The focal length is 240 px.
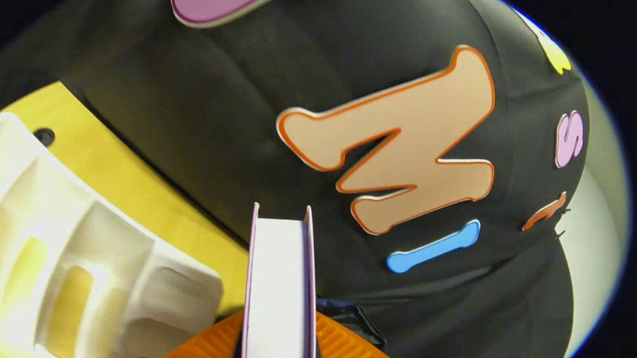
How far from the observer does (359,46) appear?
0.205 meters

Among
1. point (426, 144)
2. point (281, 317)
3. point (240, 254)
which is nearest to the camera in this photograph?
point (281, 317)

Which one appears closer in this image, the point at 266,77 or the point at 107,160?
the point at 266,77

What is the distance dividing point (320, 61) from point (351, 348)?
268 millimetres

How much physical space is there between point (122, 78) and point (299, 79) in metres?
0.262

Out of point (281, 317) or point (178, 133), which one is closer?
point (281, 317)

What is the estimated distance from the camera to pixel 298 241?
13.0 cm

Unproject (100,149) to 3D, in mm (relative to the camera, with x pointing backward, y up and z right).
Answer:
(-293, 89, -396)

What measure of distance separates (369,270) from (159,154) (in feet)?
1.796

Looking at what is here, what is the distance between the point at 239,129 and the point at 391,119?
0.610ft

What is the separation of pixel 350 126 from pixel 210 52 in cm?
18.9

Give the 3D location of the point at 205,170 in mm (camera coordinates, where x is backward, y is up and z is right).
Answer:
(-346, 21, -180)

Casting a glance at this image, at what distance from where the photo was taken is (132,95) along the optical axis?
0.246m

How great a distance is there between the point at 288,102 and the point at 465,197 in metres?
0.336

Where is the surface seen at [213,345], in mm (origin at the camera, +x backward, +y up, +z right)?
(-70, -83, -44)

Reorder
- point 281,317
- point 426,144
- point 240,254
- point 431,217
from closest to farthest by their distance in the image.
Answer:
point 281,317 < point 426,144 < point 431,217 < point 240,254

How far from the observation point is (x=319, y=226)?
408 millimetres

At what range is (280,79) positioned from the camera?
9.34 inches

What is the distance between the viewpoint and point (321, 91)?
243 millimetres

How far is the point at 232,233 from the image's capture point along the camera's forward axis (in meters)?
0.509

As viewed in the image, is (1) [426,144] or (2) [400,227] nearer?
(1) [426,144]

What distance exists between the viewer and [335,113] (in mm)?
247

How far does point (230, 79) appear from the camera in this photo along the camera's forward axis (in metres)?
0.238
